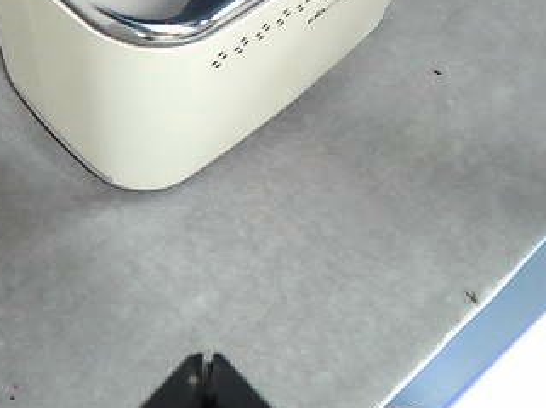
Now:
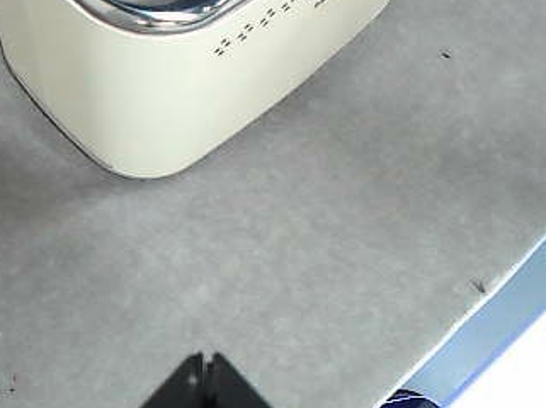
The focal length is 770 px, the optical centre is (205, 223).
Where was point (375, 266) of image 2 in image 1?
[369, 276]
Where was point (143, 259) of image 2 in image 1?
[142, 269]
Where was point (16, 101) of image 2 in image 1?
[17, 116]
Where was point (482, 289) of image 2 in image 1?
[474, 299]
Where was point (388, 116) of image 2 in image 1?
[381, 131]
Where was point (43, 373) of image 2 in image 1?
[43, 381]
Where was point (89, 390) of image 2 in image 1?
[88, 398]
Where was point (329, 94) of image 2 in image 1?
[323, 109]
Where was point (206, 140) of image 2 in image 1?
[204, 152]
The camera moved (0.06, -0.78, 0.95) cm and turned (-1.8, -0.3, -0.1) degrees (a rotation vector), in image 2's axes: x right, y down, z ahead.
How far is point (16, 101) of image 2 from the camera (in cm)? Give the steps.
Same point in image 1: (17, 116)
Lens distortion: small
With the camera's turn undone = (17, 116) rotated by (1.8, 0.3, 0.1) degrees = (21, 91)
Parallax in y = 91 - 101 = -10 px
Pixels from centre = 91 - 223 = -132 px
Depth = (focal length * move down - pixels from centre * move ahead) / parallax = (770 * (-0.78) - (-132) * 0.95) / (-10) = (-600.6 - (-125.4)) / (-10) = -475.2 / (-10) = 47.5 cm
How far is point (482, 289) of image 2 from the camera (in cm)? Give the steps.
Same point in image 1: (474, 299)
Lens distortion: small
With the camera's turn undone = (474, 299) rotated by (1.8, 0.3, 0.1) degrees = (478, 275)
Parallax in y = 275 - 289 = -14 px
Pixels from centre = 275 - 223 = 52 px
Depth = (focal length * move down - pixels from centre * move ahead) / parallax = (770 * (-0.78) - 52 * 0.95) / (-14) = (-600.6 - 49.4) / (-14) = -650 / (-14) = 46.4 cm
